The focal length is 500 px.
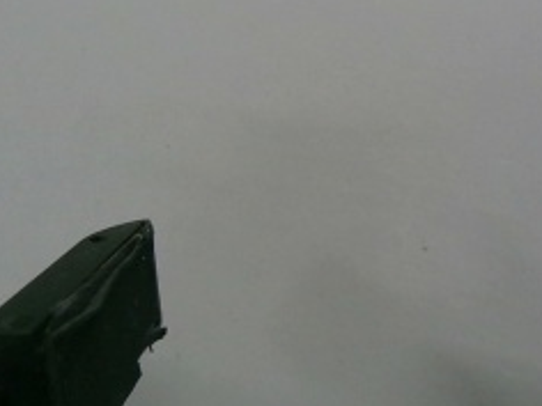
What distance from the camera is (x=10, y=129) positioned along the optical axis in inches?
7.54

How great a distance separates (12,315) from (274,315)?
0.279 feet

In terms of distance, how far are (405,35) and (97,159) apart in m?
0.13

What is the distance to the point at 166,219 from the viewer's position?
0.16m

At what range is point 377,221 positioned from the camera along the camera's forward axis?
157mm

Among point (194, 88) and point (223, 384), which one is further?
point (194, 88)

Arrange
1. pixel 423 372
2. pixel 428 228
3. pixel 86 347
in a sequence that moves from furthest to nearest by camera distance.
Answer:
1. pixel 428 228
2. pixel 423 372
3. pixel 86 347

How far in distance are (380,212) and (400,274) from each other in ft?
0.07

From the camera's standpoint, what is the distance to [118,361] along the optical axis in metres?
0.08

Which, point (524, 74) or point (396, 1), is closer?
point (524, 74)

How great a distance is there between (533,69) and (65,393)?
0.19m

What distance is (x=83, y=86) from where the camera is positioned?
0.657 feet

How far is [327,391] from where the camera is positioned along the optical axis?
0.13 metres

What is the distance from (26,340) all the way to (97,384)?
1.5 centimetres

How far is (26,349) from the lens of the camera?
0.209 ft

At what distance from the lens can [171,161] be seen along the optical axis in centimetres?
17.7

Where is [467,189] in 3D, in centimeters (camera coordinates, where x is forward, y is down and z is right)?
(15.9, -0.5, 6.5)

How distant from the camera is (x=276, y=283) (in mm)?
149

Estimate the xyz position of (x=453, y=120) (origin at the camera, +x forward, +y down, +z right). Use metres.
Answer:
(0.175, -0.030, 0.066)

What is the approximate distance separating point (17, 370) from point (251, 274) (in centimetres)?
9.1

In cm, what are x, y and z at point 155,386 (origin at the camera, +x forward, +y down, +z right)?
(13.7, 4.9, -3.1)

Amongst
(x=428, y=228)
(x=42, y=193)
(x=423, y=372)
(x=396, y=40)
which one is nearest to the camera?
(x=423, y=372)

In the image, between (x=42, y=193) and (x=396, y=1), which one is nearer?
(x=42, y=193)
